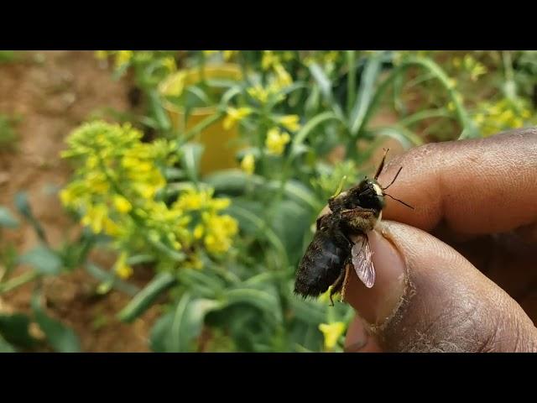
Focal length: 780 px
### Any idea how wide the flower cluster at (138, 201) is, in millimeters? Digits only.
71

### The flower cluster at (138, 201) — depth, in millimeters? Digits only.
418

